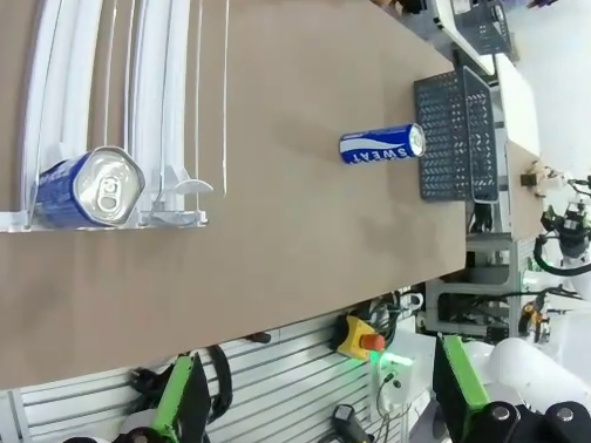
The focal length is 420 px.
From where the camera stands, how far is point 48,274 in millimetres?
350

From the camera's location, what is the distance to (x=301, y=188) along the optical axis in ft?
2.03

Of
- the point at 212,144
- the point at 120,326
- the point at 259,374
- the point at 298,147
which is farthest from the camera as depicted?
the point at 259,374

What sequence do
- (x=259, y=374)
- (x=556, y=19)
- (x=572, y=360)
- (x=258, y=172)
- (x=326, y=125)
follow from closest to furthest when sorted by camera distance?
1. (x=258, y=172)
2. (x=326, y=125)
3. (x=259, y=374)
4. (x=572, y=360)
5. (x=556, y=19)

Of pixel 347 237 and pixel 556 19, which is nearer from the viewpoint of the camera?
pixel 347 237

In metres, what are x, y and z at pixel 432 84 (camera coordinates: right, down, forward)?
(0.304, -0.309, 0.886)

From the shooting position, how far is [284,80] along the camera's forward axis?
1.959ft

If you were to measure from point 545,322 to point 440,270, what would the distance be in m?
2.02

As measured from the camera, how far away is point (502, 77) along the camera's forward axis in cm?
240.1

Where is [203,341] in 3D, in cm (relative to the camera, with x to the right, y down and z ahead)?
(-11.0, 14.2, 48.1)

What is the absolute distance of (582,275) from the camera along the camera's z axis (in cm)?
86.5

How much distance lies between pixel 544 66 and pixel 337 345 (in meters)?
3.87

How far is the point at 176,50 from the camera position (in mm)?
454

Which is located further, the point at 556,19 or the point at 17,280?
the point at 556,19

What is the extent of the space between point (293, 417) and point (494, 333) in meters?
2.24

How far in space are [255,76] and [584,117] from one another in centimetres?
388.5

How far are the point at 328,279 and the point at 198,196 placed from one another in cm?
27.2

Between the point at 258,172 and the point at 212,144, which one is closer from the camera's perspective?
the point at 212,144

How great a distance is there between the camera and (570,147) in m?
3.33

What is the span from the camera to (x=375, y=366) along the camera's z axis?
1.00 m

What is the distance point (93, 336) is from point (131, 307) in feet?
0.17

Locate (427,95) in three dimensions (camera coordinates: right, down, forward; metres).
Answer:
(0.294, -0.286, 0.895)

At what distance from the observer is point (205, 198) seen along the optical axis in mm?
492
